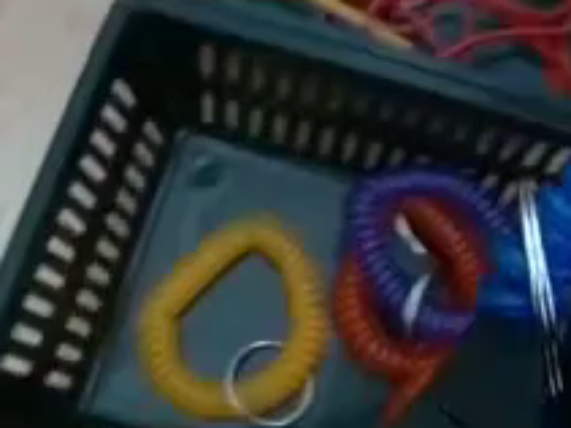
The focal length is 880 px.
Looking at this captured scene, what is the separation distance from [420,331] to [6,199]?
0.398 ft

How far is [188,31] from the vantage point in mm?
224

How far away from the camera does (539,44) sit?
0.271 metres

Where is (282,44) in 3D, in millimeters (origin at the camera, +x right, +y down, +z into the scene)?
(0, -42, 218)

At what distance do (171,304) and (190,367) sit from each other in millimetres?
18

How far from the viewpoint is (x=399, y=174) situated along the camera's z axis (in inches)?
9.50

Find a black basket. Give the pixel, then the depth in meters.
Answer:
[66, 253], 0.222 meters

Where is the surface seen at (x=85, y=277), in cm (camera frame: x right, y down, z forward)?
(-4.8, 1.5, 23.3)

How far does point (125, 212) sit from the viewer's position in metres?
0.246

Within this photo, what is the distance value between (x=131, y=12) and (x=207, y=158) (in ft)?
0.186

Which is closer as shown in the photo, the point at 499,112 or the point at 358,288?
the point at 499,112

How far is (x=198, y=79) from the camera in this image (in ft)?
0.792

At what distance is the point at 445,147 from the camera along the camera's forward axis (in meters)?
0.237

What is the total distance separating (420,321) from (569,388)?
14.7cm

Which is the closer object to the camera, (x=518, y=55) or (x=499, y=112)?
(x=499, y=112)

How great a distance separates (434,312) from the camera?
0.768 ft

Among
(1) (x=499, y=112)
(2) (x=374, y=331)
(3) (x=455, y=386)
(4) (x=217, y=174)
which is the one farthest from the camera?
(4) (x=217, y=174)

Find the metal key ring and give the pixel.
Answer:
[537,255]

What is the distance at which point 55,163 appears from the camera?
21.0cm
